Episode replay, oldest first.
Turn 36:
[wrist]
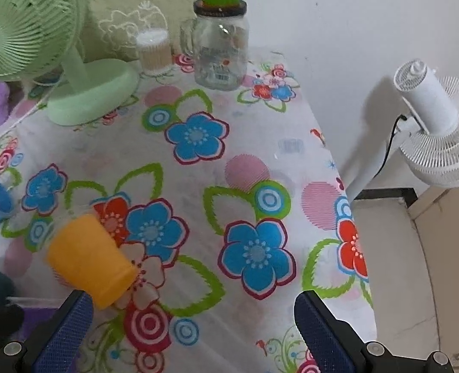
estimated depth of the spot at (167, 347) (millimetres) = 208
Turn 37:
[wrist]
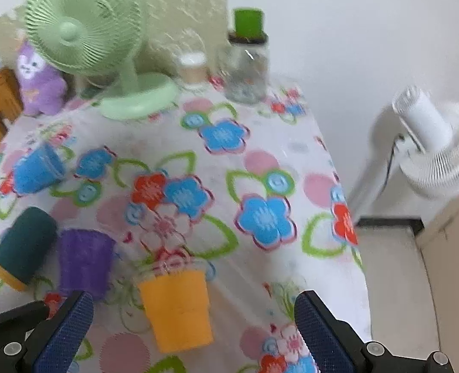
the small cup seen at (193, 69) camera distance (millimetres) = 504
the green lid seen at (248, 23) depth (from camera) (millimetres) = 388
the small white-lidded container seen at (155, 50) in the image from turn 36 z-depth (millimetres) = 376
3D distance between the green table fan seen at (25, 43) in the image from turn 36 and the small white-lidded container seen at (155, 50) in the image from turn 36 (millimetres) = 218
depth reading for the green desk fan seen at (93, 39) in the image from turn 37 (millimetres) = 308
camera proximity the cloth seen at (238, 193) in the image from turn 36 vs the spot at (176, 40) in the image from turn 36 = cloth seen at (238, 193) in the image from turn 36
